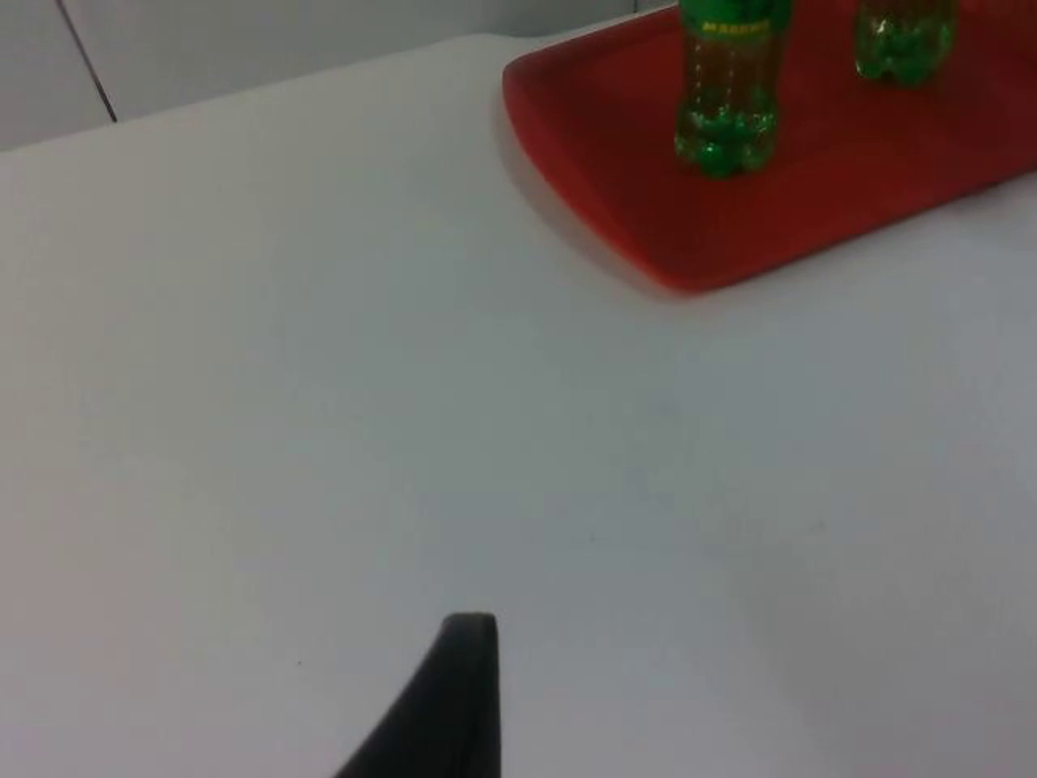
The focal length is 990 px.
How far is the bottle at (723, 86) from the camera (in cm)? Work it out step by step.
Physical size ≈ 5.2 cm
Edge pixels: (684, 85), (775, 89)
Apparent size = √((775 - 684)² + (89 - 85)²) = 91 px
Distance = focal length × physical size / apparent size = 990 × 5.2 / 91 = 56.6 cm
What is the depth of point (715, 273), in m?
0.555
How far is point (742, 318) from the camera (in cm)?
54.1
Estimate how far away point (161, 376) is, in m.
0.549
